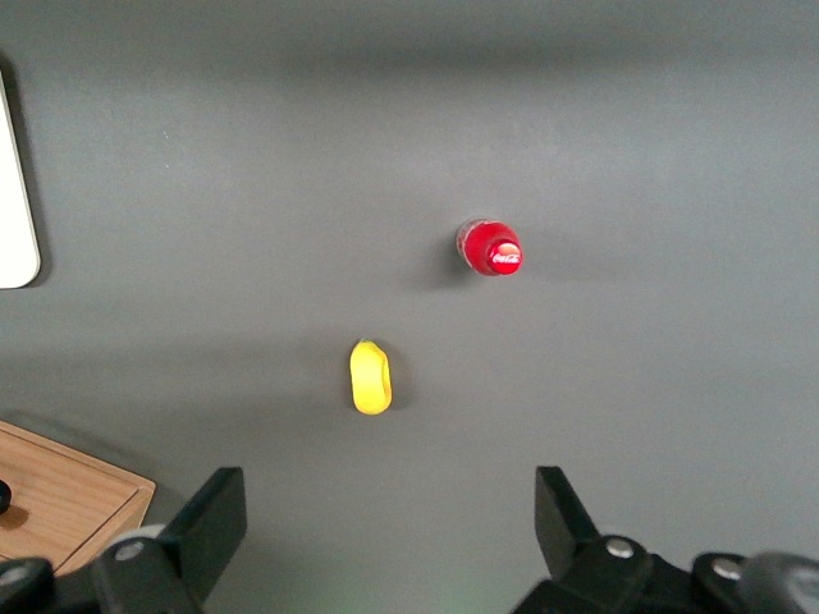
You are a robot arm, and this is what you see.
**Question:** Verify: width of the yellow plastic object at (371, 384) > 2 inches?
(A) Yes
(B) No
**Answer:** B

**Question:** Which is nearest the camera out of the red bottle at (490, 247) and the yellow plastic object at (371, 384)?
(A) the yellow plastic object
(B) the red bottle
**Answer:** B

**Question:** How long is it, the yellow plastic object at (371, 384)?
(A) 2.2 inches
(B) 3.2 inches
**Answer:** B

